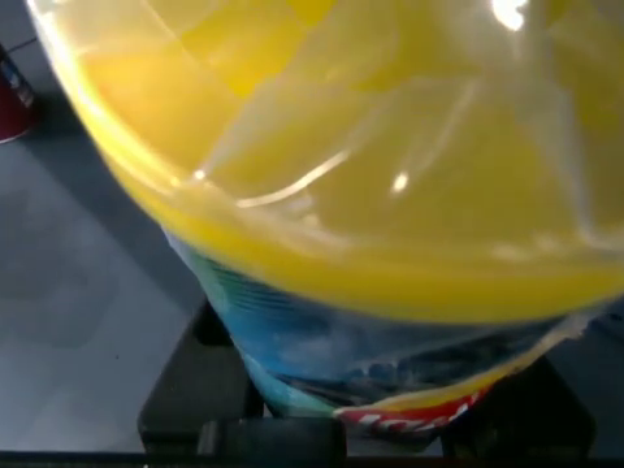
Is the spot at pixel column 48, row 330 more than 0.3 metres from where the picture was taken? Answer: no
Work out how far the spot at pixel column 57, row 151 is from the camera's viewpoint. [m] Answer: 0.323 metres
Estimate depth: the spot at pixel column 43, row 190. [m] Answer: 0.300 metres
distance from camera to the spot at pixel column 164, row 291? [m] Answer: 0.249 metres
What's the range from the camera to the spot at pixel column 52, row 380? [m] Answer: 0.220 metres
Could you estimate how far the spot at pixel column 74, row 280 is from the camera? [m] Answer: 0.256 metres
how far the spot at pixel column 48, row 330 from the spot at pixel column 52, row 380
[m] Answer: 0.030 metres
